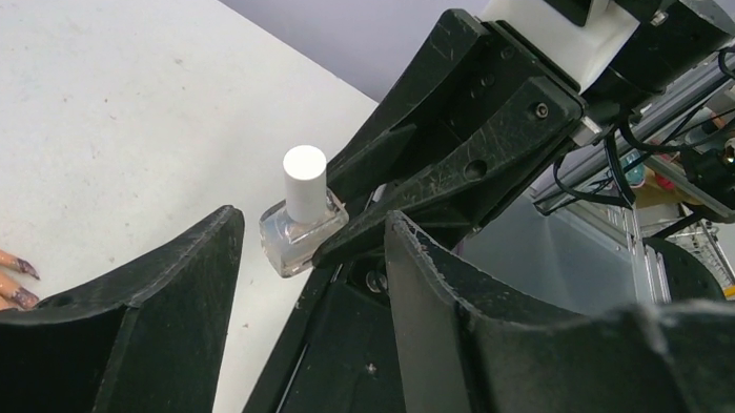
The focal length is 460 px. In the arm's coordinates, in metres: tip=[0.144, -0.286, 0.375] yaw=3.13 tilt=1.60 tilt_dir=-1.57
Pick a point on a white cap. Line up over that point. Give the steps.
White cap: at (305, 158)
Spot straight below the gripper: below the picture
Error right in the picture ≈ -0.004 m
Error up in the picture ≈ 0.022 m
Picture right, in the arm's axes = (cos(yaw), sin(yaw)) = (cos(3.13), sin(3.13)) = (-1.000, 0.012)
Picture up, in the arm's axes = (-sin(yaw), cos(yaw)) = (-0.012, -1.000)
Move = error right × picture right + error up × picture up = -0.004 × (-1.000, 0.012) + 0.022 × (-0.012, -1.000) = (0.004, -0.022) m
Target = tip + move = (0.144, -0.286) + (0.004, -0.022) = (0.148, -0.308) m
Distance to move = √(0.004² + (-0.022)²) = 0.022 m
Lined up before moving (within 0.02 m)? 0.022 ≥ 0.02, so no
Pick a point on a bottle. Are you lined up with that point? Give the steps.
Bottle: at (305, 218)
Spot straight below the gripper: below the picture
Error right in the picture ≈ 0.007 m
Error up in the picture ≈ 0.017 m
Picture right, in the arm's axes = (cos(yaw), sin(yaw)) = (cos(3.13), sin(3.13)) = (-1.000, 0.012)
Picture up, in the arm's axes = (-sin(yaw), cos(yaw)) = (-0.012, -1.000)
Move = error right × picture right + error up × picture up = 0.007 × (-1.000, 0.012) + 0.017 × (-0.012, -1.000) = (-0.007, -0.017) m
Target = tip + move = (0.144, -0.286) + (-0.007, -0.017) = (0.137, -0.303) m
Distance to move = √((-0.007)² + (-0.017)²) = 0.018 m
Lined up (within 0.02 m)? 0.018 < 0.02, so yes
